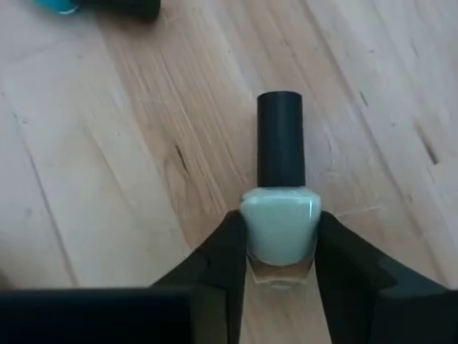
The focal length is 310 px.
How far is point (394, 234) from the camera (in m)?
0.101
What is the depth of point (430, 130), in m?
0.101
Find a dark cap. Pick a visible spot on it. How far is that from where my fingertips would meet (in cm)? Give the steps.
Where the fingertips would meet: at (279, 226), depth ≈ 10.9 cm
Dark cap: at (281, 173), depth ≈ 9.4 cm
Ahead = object depth − fingertip depth = 9.4 − 10.9 = -1.5 cm
Right of the fingertips ≈ -0.1 cm
Down from the fingertips ≈ -1.9 cm
Straight-line distance = √(ahead² + right² + down²) = √((-1.5)² + (-0.1)² + (-1.9)²) = 2.4 cm
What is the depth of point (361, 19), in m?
0.103
